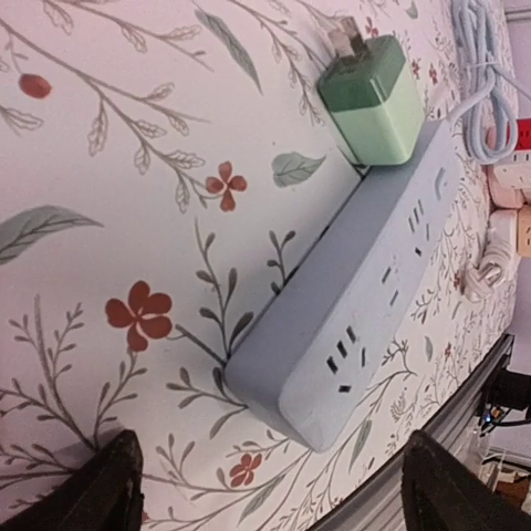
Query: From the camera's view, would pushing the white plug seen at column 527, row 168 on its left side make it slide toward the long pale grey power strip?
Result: no
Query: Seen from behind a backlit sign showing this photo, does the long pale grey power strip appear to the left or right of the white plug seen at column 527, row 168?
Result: right
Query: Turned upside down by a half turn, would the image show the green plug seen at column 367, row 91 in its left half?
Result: yes
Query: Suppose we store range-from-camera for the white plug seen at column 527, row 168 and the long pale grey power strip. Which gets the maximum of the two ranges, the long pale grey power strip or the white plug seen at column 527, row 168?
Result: the white plug
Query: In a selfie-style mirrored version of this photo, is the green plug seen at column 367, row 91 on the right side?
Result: no
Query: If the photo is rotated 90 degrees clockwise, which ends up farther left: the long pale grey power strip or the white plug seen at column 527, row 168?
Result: the long pale grey power strip
